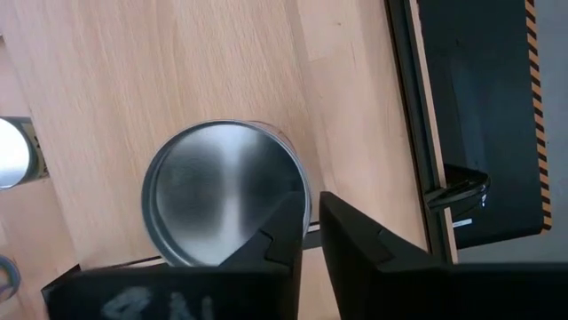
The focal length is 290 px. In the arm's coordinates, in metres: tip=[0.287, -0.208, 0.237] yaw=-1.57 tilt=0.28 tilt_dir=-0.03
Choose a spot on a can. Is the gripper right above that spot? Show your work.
Can: at (225, 169)
Spot straight below the gripper: (296, 174)
Error right in the picture ~ -0.033 m
Error up in the picture ~ 0.014 m
Picture right, in the arm's axes = (cos(yaw), sin(yaw)) = (cos(-1.57), sin(-1.57)) = (0.001, -1.000)
Picture up, in the arm's axes = (-sin(yaw), cos(yaw)) = (1.000, 0.001)
Move = error right * picture right + error up * picture up = -0.033 * (0.001, -1.000) + 0.014 * (1.000, 0.001) = (0.014, 0.033) m
Target = tip + move = (0.287, -0.208) + (0.014, 0.033) = (0.301, -0.175) m
Distance to move = sqrt(0.014**2 + 0.033**2) = 0.036 m
Lined up (within 0.02 m)? 0.036 >= 0.02, so no
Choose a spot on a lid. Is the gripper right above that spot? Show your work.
Lid: at (14, 148)
Spot straight below the gripper: (296, 174)
Error right in the picture ~ -0.250 m
Error up in the picture ~ 0.016 m
Picture right, in the arm's axes = (cos(yaw), sin(yaw)) = (cos(-1.57), sin(-1.57)) = (0.001, -1.000)
Picture up, in the arm's axes = (-sin(yaw), cos(yaw)) = (1.000, 0.001)
Move = error right * picture right + error up * picture up = -0.250 * (0.001, -1.000) + 0.016 * (1.000, 0.001) = (0.016, 0.250) m
Target = tip + move = (0.287, -0.208) + (0.016, 0.250) = (0.303, 0.042) m
Distance to move = sqrt(0.016**2 + 0.250**2) = 0.251 m
Lined up (within 0.02 m)? 0.251 >= 0.02, so no
